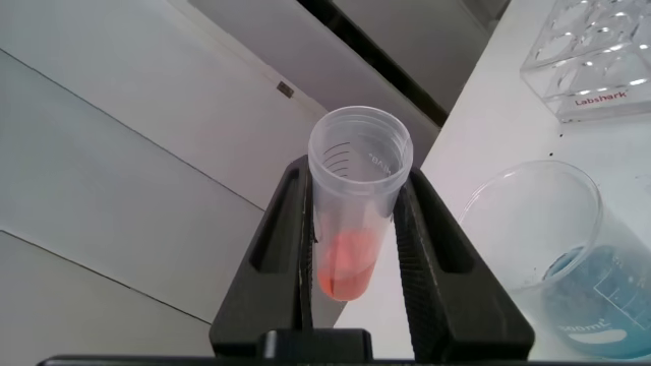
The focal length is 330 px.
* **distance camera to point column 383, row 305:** 36.9cm
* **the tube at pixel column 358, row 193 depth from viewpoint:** 9.9cm
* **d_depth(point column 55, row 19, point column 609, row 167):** 54.4cm
